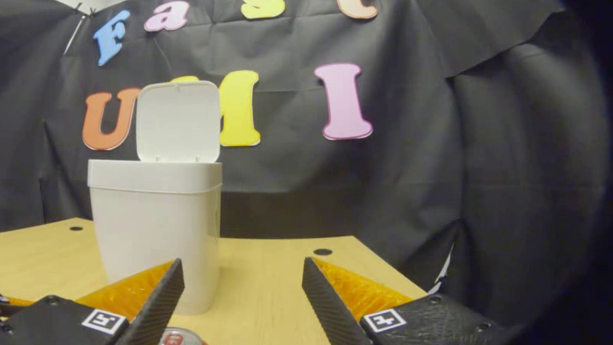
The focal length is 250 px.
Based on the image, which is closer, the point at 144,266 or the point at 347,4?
the point at 144,266

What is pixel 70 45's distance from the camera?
2.296 feet

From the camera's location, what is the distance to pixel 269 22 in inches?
31.84

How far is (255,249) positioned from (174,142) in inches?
17.13

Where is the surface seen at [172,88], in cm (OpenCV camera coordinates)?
(-28.3, -20.9, 44.2)

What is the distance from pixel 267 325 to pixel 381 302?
333 millimetres

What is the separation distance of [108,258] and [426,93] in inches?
40.72

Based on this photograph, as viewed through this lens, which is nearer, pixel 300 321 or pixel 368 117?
pixel 300 321

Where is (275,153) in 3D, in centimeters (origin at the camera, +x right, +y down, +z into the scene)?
(-10.1, -7.1, 79.7)

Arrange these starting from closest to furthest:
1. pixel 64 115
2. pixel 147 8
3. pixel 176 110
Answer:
pixel 176 110
pixel 64 115
pixel 147 8

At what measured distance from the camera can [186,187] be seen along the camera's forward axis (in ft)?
0.98

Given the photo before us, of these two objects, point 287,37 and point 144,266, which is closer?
point 144,266

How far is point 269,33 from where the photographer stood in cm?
81.1

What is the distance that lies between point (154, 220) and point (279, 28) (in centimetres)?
90.1

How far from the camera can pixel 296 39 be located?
0.81 m

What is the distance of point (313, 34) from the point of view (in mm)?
806

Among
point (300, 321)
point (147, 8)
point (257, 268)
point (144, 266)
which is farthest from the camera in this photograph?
point (147, 8)

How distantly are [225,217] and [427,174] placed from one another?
730mm

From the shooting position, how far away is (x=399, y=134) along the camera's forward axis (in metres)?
0.79

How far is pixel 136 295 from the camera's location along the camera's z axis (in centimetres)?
8.1

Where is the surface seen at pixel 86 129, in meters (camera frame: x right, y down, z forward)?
(-0.944, -0.204, 0.729)

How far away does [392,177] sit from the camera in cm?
80.6

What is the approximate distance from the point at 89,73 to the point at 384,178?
4.661ft
